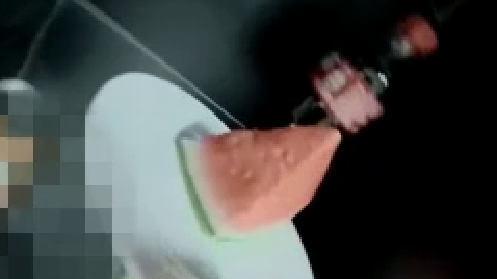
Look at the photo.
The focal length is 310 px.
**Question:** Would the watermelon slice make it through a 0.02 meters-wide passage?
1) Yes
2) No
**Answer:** 2) No

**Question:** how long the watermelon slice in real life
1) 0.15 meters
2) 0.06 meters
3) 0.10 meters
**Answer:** 2) 0.06 meters

